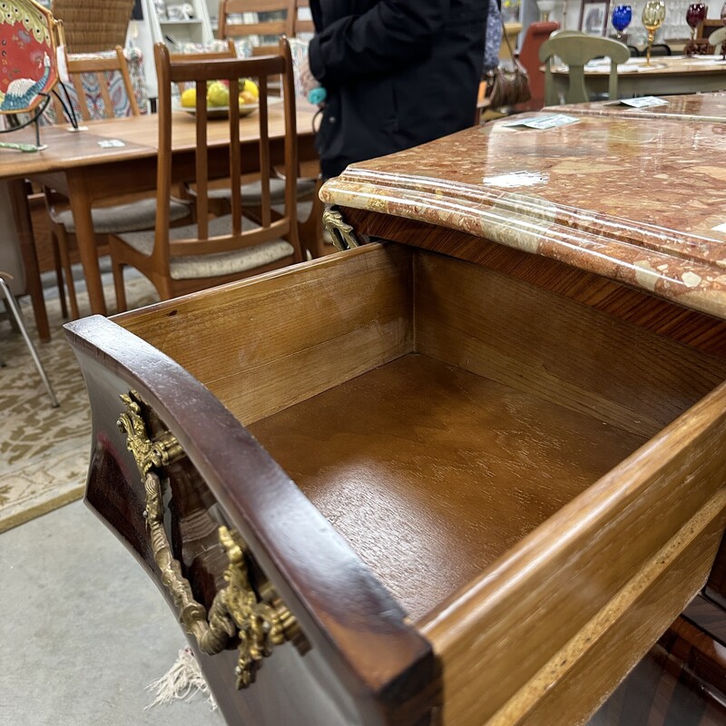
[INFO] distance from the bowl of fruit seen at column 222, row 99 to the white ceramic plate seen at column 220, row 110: 0.04 m.
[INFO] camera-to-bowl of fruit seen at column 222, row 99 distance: 3.36 m.
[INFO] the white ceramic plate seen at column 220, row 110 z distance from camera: 3.35 m.
